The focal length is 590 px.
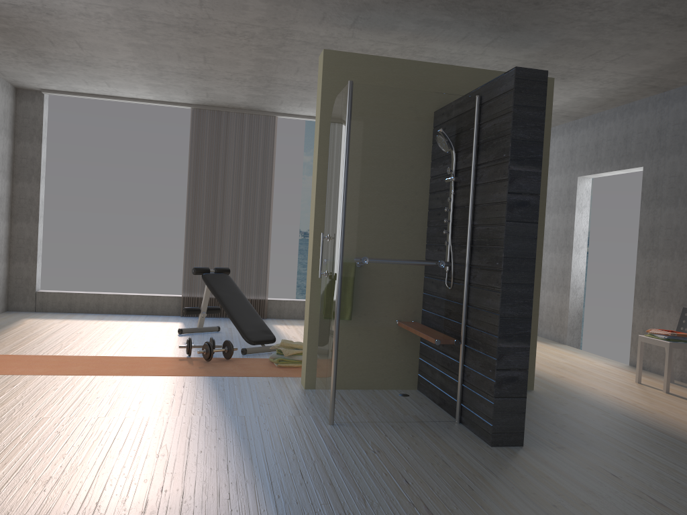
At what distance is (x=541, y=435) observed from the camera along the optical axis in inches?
143

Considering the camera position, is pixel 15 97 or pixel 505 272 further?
pixel 15 97

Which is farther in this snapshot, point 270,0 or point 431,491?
point 270,0

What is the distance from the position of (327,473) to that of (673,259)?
14.4 feet

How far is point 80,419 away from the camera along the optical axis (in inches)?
136

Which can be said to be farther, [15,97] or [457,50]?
[15,97]

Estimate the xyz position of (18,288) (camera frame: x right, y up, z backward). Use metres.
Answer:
(-4.06, -0.38, -7.44)

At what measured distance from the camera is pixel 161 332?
655 centimetres

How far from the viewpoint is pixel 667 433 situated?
3832 mm

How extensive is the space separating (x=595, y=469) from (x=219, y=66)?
15.7 feet

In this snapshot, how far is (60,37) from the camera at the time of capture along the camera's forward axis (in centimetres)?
525

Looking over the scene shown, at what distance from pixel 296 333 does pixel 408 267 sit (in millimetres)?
3550

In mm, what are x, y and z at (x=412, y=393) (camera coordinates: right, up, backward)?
(432, -850, -3705)

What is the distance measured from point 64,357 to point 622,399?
180 inches

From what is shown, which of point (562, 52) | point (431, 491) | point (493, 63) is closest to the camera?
point (431, 491)

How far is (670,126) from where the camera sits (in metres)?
5.76

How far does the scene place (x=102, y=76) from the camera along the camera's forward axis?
650cm

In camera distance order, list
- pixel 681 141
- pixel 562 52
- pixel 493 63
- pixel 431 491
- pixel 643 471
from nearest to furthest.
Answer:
pixel 431 491 → pixel 643 471 → pixel 562 52 → pixel 493 63 → pixel 681 141

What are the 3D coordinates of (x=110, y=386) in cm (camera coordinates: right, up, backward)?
(-164, -91, -420)

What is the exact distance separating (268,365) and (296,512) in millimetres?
2784

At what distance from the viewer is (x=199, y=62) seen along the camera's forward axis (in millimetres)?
5751

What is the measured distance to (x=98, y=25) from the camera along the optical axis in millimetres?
4863

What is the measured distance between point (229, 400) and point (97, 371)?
1.29m
